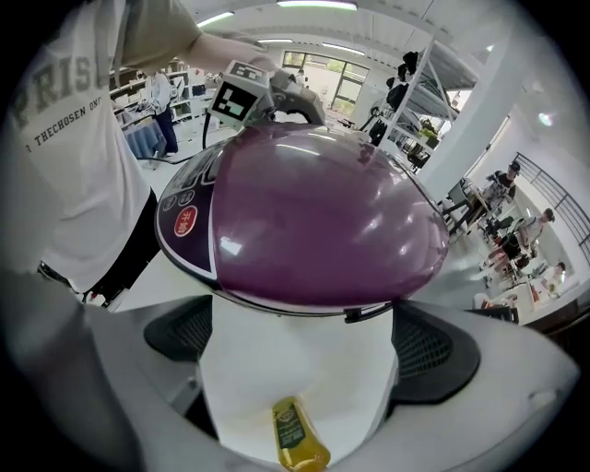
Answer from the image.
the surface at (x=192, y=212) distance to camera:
84 millimeters
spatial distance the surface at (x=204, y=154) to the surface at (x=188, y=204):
95 millimeters
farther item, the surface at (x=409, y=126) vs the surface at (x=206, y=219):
the surface at (x=409, y=126)
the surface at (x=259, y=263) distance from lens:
69 millimeters
